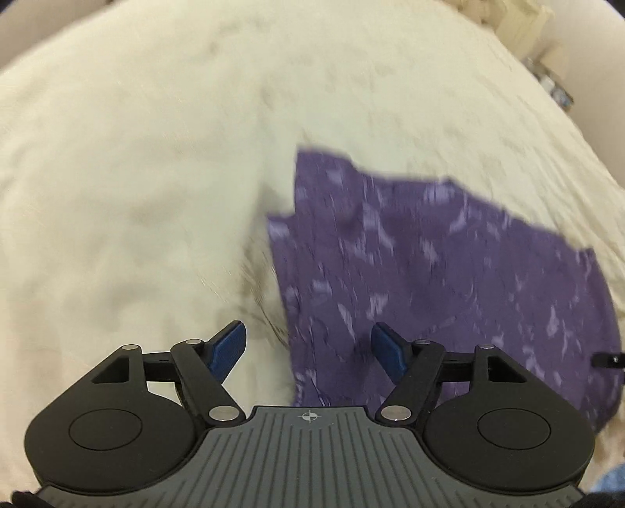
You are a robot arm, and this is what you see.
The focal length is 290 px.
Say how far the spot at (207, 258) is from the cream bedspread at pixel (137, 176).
Approximately 8.8 cm.
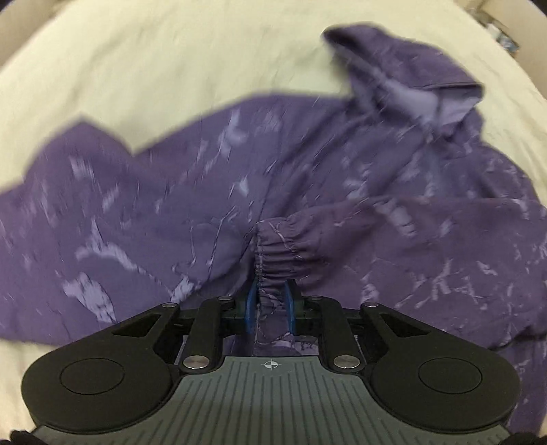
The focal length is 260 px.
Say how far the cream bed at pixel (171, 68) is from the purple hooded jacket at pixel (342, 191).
Approximately 22.3 cm.
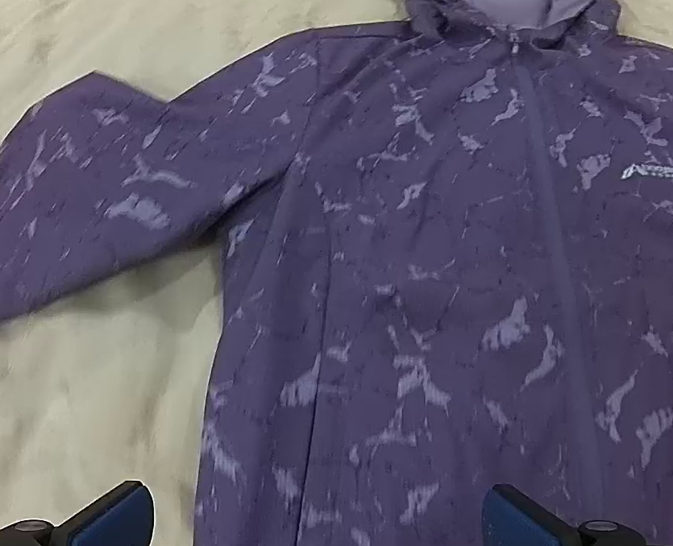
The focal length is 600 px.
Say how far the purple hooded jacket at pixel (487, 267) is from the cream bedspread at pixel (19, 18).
Approximately 48.7 cm.
